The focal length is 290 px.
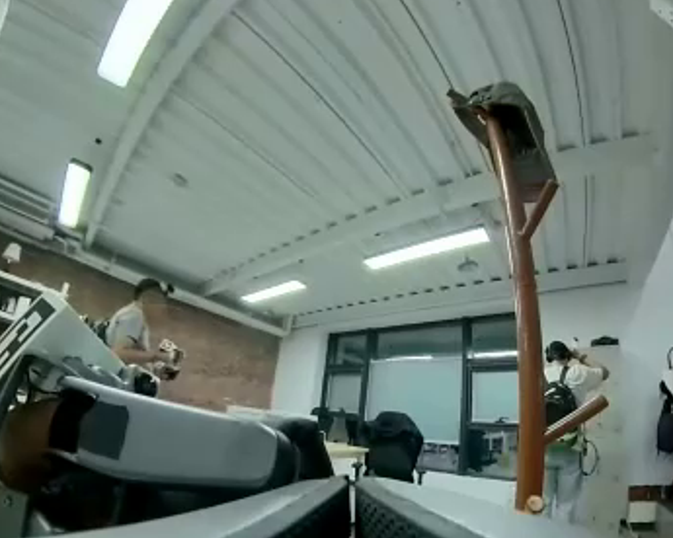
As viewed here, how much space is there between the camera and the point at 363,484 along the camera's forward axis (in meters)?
0.09

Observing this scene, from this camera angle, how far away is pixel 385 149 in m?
2.20

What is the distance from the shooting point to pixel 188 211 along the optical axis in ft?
10.28

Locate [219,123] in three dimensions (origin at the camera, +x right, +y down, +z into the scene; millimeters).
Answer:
(-872, -1115, 2129)

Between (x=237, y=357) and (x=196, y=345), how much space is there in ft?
2.55

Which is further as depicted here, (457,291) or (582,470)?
(457,291)

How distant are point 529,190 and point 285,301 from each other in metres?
4.96

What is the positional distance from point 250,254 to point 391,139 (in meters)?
2.40

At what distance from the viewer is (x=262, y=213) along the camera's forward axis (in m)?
3.09

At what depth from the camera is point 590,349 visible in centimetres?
230.0

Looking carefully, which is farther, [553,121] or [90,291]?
[90,291]

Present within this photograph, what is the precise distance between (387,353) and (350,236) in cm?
232.0

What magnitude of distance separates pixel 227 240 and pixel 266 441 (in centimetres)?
377.3

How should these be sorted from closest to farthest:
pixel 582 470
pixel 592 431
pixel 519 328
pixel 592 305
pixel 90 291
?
pixel 519 328, pixel 582 470, pixel 592 431, pixel 592 305, pixel 90 291

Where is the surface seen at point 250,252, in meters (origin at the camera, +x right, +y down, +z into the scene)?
(-1.110, -0.232, 3.813)

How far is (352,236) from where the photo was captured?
2.91 m

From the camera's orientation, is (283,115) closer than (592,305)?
Yes

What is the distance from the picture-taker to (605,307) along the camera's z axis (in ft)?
8.67

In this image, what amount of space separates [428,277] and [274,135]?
263.0 cm

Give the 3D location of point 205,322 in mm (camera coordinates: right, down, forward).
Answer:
(-2264, 865, 4818)

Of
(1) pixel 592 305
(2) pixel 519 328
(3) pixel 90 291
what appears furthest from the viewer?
(3) pixel 90 291

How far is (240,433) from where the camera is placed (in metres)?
0.09

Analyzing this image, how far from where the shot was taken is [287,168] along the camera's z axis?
98.60 inches
